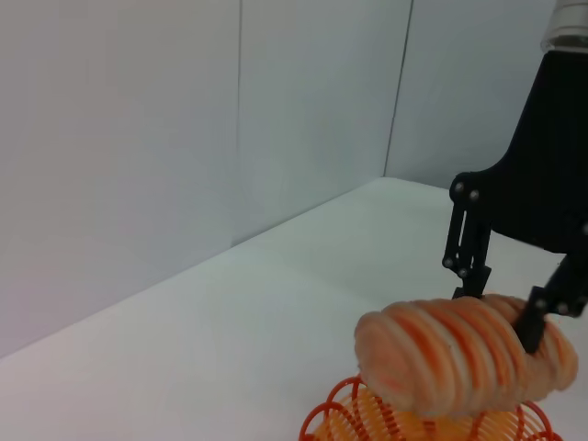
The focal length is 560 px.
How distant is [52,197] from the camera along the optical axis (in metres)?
0.404

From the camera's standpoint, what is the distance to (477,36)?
791mm

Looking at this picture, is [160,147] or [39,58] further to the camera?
[160,147]

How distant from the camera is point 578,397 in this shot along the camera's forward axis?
0.413 m

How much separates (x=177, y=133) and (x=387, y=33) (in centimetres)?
41.1

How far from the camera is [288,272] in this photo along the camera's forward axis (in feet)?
1.849

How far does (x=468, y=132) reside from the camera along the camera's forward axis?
83.4 cm

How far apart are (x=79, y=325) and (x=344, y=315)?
22.2 cm

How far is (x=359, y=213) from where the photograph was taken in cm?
73.0

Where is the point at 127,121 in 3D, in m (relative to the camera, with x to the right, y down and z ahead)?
(-0.125, -0.079, 0.438)

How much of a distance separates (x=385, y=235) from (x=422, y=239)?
0.043 meters

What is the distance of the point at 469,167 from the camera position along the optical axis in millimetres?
848

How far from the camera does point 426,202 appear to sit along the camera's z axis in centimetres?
79.2

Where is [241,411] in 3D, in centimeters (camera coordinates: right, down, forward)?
(-3.1, 12.5, 37.5)

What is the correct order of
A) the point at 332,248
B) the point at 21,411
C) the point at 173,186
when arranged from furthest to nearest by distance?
the point at 332,248 > the point at 173,186 > the point at 21,411

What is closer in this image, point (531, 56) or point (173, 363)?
point (173, 363)

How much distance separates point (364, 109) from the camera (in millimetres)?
774

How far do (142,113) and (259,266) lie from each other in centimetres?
20.0

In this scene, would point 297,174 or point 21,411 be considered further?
point 297,174

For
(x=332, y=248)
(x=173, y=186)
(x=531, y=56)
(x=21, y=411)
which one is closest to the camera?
(x=21, y=411)

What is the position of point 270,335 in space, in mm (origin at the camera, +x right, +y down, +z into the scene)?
(-14, 92, 458)

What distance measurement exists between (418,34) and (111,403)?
67.7 cm

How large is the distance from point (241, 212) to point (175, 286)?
0.386 feet
